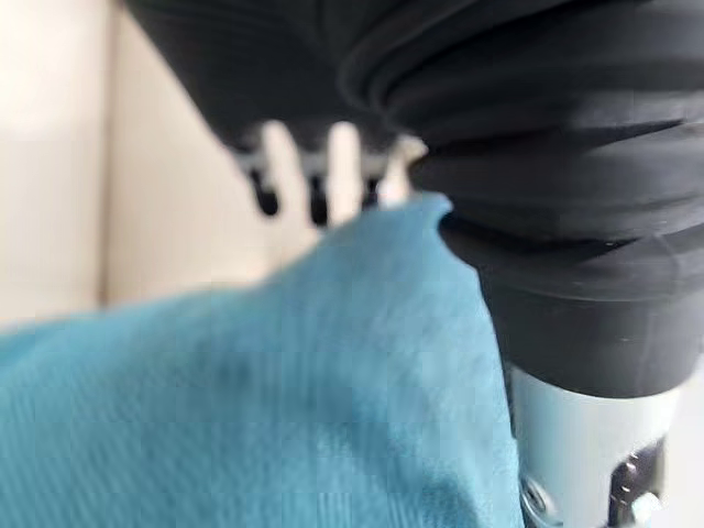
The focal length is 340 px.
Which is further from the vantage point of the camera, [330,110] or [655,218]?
[330,110]

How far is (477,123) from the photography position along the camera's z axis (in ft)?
0.214

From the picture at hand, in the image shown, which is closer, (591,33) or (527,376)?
(591,33)

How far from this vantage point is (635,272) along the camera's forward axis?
2.52 inches

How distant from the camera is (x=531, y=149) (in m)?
0.062

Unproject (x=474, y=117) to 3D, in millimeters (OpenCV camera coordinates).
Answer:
(21, -31, 65)

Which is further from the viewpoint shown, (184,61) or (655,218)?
(184,61)

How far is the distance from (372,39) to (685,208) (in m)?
0.068

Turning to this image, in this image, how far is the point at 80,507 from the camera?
0.095 meters

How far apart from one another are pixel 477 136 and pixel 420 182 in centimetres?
1.7

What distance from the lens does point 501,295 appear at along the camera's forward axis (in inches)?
3.59

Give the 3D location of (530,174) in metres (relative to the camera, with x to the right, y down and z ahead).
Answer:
(0.031, -0.020, 0.063)

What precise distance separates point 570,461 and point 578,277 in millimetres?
66

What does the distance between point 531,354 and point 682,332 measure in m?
0.033

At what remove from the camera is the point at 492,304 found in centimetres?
9.5

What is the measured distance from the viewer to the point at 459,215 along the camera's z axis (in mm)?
85

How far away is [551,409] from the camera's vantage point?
9.7 cm

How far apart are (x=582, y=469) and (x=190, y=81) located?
0.504ft

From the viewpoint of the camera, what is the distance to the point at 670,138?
5.6 cm

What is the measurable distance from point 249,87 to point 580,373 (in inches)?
4.54

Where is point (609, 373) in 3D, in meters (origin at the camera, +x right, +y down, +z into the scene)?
(0.062, 0.022, 0.085)
